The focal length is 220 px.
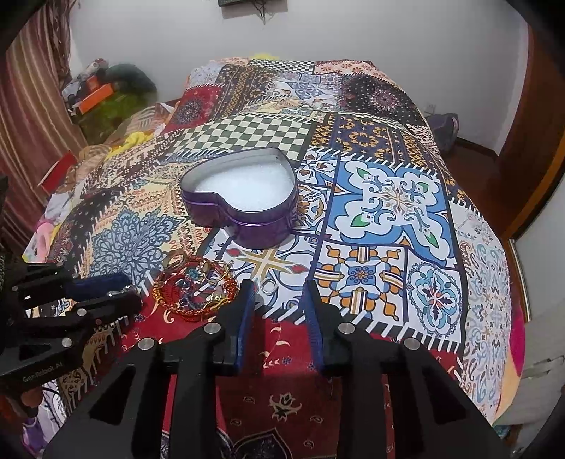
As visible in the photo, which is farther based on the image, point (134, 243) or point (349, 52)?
point (349, 52)

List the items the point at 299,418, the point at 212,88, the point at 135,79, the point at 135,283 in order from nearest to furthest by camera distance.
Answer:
the point at 299,418, the point at 135,283, the point at 212,88, the point at 135,79

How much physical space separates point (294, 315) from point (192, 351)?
6.6 centimetres

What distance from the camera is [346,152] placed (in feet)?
0.816

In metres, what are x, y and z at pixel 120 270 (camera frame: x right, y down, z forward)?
(-0.146, 0.035, 0.167)

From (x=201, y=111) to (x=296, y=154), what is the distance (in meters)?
0.472

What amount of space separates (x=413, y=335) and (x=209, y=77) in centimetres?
79.0

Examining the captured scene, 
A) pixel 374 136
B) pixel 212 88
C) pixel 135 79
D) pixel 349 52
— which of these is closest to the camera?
pixel 374 136

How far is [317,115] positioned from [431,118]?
136.5 cm

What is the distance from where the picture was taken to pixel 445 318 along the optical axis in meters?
0.113

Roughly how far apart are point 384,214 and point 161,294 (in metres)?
0.198

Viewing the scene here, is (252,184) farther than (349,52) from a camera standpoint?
No

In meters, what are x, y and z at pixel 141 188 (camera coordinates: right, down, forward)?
(-0.178, -0.060, 0.245)

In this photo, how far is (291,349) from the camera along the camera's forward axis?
0.099 metres

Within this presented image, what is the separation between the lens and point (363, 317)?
107mm

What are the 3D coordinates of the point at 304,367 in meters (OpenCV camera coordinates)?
(0.014, 0.064, 0.089)

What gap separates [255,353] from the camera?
0.332 feet

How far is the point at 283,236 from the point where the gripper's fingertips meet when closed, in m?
0.050

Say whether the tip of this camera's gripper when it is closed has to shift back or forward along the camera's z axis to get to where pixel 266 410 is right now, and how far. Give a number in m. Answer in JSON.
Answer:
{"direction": "back", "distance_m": 0.055}

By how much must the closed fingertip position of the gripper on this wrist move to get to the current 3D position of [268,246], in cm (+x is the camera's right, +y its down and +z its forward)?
(-0.6, -2.7, 3.4)

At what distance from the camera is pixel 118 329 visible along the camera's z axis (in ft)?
0.397

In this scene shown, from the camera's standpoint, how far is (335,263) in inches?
5.73

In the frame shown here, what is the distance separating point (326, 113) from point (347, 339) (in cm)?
34.1

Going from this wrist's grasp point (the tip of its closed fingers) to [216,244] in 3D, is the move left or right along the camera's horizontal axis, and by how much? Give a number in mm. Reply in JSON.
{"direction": "left", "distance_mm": 47}

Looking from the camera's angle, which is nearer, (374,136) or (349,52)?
(374,136)

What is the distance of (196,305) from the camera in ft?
0.438

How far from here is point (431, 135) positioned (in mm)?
412
